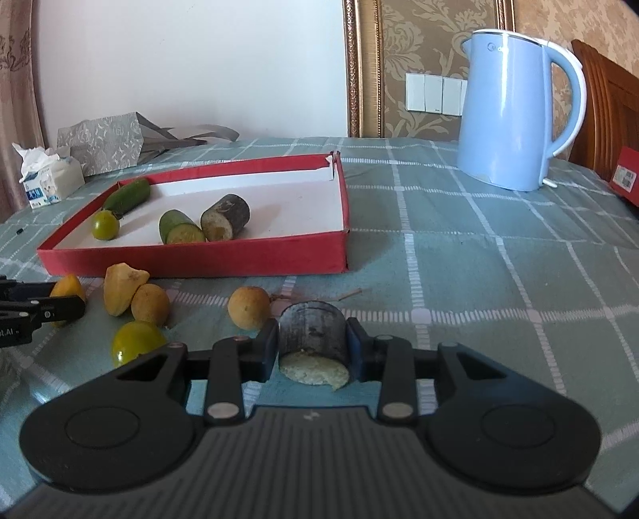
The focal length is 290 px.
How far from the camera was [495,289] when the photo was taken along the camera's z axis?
19.0cm

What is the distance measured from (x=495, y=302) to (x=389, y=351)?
141 mm

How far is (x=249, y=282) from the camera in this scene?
217 millimetres

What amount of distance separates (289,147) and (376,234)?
342 millimetres

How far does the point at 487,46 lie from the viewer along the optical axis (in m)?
0.285

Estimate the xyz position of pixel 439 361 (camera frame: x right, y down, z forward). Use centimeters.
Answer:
(3.9, 3.3, 8.0)

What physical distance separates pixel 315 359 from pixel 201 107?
84.2cm

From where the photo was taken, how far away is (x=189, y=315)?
190 millimetres

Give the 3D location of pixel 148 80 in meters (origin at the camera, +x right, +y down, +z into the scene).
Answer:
(-0.500, -0.529, 0.705)

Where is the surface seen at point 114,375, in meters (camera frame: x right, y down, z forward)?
(-0.052, 0.033, 0.061)

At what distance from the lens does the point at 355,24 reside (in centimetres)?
50.0

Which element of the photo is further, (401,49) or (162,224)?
(401,49)

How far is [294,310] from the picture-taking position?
0.133 metres

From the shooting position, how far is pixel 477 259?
0.727ft

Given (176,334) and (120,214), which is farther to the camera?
(120,214)

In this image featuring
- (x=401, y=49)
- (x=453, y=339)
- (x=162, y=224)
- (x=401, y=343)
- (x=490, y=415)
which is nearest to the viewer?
(x=490, y=415)

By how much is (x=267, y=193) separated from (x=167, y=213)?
0.126 m

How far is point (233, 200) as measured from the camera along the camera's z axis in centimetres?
26.0

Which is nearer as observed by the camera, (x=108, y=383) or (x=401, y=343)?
(x=108, y=383)

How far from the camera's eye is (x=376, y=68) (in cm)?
55.3

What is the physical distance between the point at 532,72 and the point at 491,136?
0.403 ft

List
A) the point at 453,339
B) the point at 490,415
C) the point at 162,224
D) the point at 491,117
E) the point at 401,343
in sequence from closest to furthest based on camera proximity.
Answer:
1. the point at 490,415
2. the point at 401,343
3. the point at 453,339
4. the point at 162,224
5. the point at 491,117

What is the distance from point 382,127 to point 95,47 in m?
1.001
